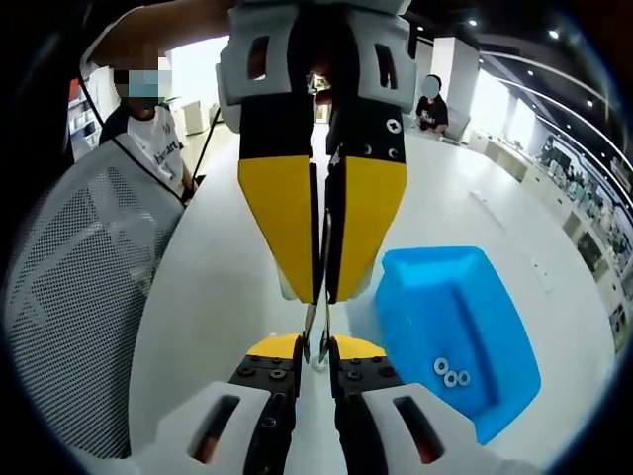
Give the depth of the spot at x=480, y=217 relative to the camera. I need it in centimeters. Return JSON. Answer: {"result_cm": 31.6}
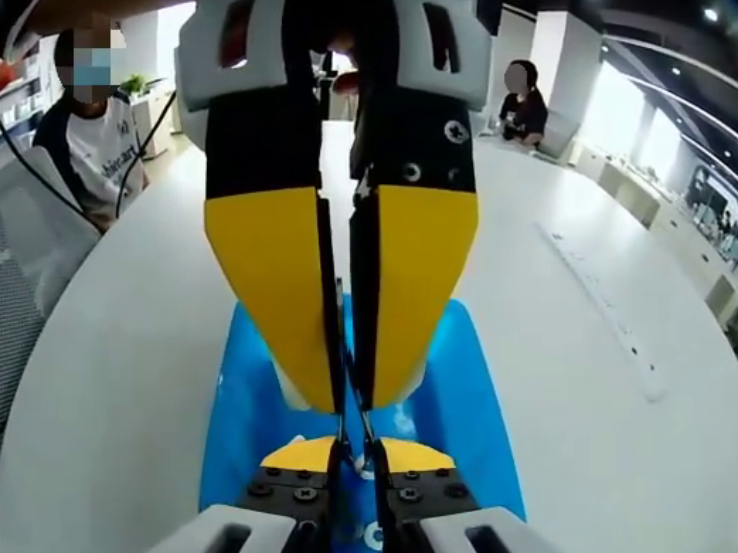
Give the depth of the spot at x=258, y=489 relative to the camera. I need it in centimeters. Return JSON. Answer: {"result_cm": 6.1}
